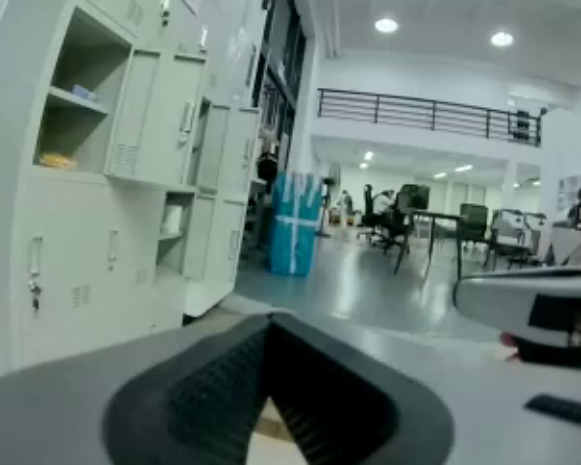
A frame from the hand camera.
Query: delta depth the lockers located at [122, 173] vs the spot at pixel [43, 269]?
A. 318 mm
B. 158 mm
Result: B
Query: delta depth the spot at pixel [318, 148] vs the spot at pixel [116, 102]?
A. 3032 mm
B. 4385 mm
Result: B
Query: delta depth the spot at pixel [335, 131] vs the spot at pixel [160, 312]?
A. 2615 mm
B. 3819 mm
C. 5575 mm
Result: B
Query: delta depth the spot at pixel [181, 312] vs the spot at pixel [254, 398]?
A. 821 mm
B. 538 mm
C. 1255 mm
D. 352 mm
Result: C
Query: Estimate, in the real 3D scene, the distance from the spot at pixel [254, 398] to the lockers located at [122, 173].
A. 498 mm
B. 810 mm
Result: B
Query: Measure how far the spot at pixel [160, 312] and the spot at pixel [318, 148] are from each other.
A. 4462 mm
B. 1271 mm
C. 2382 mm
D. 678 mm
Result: A
